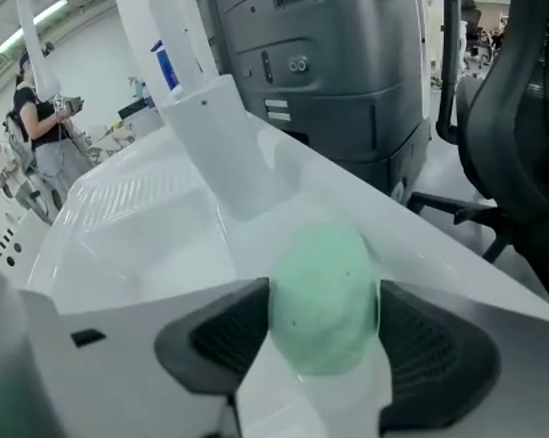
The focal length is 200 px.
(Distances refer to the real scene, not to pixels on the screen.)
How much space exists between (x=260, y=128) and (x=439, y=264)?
9.92 inches

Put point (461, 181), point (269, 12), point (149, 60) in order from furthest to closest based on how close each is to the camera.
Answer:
1. point (461, 181)
2. point (149, 60)
3. point (269, 12)

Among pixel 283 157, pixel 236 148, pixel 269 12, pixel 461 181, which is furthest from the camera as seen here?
pixel 461 181

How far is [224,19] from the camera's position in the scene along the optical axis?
1.481 ft

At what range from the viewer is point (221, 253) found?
0.594ft

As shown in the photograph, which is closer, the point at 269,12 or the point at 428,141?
the point at 269,12

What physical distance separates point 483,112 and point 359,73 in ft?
0.893

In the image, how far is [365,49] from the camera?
287 mm

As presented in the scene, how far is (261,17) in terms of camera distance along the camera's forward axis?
0.347 meters

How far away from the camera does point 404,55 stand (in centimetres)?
32.8

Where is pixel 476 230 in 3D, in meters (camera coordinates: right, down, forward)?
(0.650, 0.071, 0.461)

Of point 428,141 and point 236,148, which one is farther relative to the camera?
point 428,141

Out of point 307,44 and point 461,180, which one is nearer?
point 307,44

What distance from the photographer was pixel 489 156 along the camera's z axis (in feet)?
0.492

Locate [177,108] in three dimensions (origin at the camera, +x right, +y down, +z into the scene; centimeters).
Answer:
(-6.3, -6.5, 11.2)

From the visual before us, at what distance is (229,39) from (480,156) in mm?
726

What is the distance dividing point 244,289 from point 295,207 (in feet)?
0.301

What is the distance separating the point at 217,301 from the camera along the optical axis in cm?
7.7

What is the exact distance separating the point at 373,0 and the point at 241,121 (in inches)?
16.27

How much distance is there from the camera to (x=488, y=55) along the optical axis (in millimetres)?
1450

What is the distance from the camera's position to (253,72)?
510mm

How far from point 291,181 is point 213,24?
2.323 feet

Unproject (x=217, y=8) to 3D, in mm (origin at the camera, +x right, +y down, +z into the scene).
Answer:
(-226, -644, 441)
